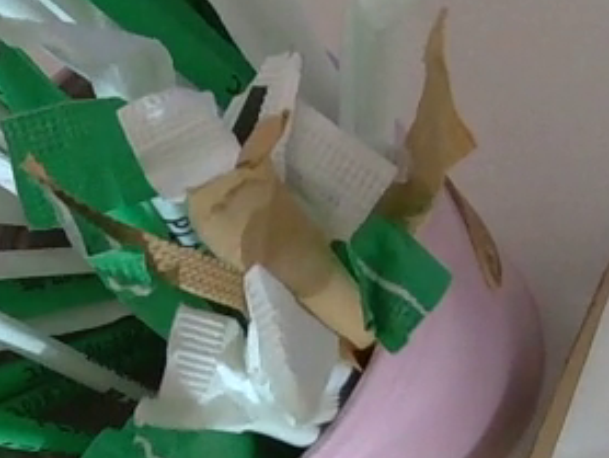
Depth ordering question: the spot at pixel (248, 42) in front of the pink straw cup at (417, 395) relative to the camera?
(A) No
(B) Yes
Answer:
(B) Yes
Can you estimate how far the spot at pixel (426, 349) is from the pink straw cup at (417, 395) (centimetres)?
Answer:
1.1 centimetres
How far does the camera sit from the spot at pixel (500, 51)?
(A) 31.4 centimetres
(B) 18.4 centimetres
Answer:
(A) 31.4 centimetres
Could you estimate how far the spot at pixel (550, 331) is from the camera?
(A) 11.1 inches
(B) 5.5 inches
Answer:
(A) 11.1 inches
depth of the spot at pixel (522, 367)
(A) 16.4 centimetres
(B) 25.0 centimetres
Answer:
(B) 25.0 centimetres
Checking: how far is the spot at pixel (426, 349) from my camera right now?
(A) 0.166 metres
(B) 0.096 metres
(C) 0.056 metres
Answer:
(A) 0.166 metres
